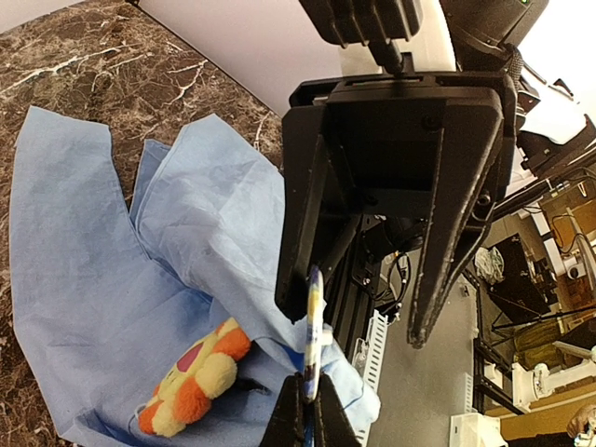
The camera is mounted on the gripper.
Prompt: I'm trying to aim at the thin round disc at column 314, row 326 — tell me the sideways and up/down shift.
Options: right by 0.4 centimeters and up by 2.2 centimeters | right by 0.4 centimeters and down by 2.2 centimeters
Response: right by 0.4 centimeters and up by 2.2 centimeters

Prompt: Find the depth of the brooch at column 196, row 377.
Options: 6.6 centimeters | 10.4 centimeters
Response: 10.4 centimeters

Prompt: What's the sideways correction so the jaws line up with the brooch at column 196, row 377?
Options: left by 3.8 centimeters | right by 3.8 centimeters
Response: left by 3.8 centimeters

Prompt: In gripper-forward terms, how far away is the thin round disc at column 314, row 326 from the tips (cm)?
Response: 0.7 centimeters

